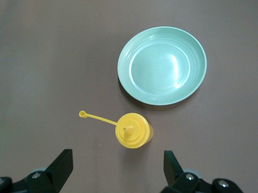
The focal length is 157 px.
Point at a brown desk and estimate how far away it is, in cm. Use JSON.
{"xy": [48, 60], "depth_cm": 45.4}
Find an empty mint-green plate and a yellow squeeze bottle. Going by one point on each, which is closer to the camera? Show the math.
Empty mint-green plate: pixel (162, 64), depth ≈ 37.4 cm
Yellow squeeze bottle: pixel (132, 130), depth ≈ 19.7 cm
Compare the depths: 19.7 < 37.4
Closer: yellow squeeze bottle
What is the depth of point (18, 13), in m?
0.540
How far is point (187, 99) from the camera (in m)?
0.345
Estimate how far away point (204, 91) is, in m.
0.343
